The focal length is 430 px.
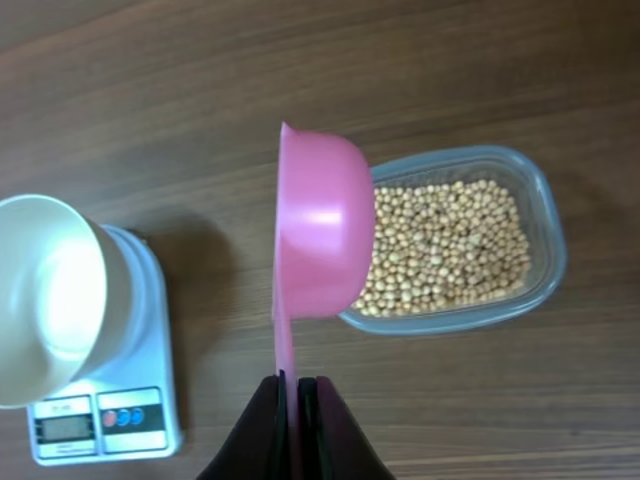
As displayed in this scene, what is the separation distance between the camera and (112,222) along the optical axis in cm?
44.2

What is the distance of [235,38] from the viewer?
44.9 cm

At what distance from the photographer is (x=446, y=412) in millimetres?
344

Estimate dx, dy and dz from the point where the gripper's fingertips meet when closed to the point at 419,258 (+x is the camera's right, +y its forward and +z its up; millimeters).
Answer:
(77, 223, 22)

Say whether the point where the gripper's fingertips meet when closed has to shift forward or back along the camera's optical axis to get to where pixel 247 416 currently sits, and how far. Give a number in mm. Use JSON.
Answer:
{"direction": "back", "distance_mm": 22}

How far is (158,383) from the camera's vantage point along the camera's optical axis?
375mm

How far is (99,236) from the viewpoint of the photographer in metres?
0.33

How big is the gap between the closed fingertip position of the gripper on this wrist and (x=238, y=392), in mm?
312

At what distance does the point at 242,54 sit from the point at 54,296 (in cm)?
30.4

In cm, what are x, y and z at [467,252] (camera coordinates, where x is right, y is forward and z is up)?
(10.8, 32.5, -0.9)

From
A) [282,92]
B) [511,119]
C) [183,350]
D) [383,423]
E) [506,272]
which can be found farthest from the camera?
[282,92]

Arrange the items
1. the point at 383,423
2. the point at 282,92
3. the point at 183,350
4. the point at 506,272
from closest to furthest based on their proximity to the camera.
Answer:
the point at 506,272
the point at 383,423
the point at 183,350
the point at 282,92

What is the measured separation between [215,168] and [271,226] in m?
0.09

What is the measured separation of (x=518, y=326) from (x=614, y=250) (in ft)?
0.30

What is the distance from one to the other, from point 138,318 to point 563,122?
39.7 centimetres

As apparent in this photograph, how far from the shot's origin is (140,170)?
44.6cm

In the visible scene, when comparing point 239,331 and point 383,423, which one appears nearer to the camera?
point 383,423

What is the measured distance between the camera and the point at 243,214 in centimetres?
41.1

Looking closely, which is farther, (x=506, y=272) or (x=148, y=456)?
(x=148, y=456)

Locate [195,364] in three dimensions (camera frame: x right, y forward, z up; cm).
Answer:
(-11.6, 39.4, -11.5)

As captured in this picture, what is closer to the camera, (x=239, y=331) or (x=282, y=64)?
(x=239, y=331)

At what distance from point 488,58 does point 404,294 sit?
9.20 inches

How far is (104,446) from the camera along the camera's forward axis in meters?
0.38

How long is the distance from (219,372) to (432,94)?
31.7 centimetres

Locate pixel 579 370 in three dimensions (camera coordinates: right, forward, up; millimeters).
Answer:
(193, 330, -97)

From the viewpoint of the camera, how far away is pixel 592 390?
1.070ft

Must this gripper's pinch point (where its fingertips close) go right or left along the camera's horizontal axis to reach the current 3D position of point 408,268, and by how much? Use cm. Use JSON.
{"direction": "right", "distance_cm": 6.8}
